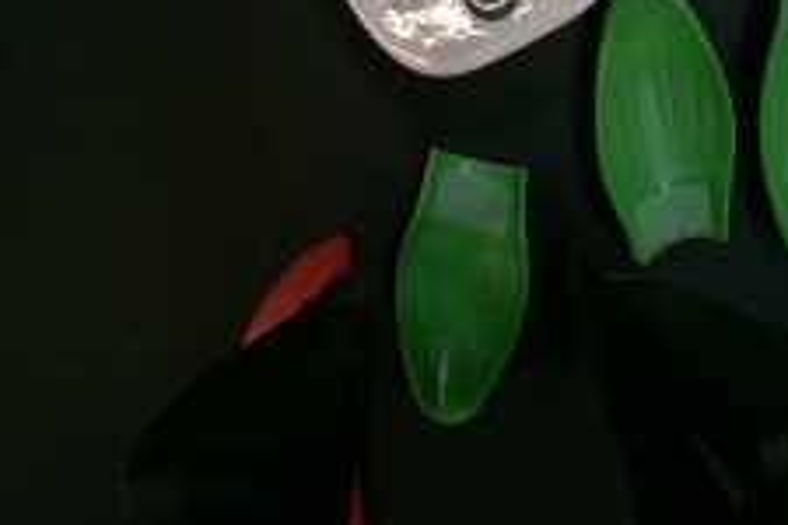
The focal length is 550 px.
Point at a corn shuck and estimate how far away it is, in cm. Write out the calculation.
Position in the image: (467, 288)
Endpoints: (397, 287), (527, 287)
Size in pixels = 527 - 397 = 130 px
Physical size ≈ 3.2 cm
Depth = focal length × physical size / size in pixels = 550 × 3.2 / 130 = 13.5 cm
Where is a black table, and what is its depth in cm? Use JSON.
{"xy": [141, 148], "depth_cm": 14.0}
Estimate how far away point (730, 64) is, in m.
0.136
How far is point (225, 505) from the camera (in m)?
0.070
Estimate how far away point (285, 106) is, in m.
0.138
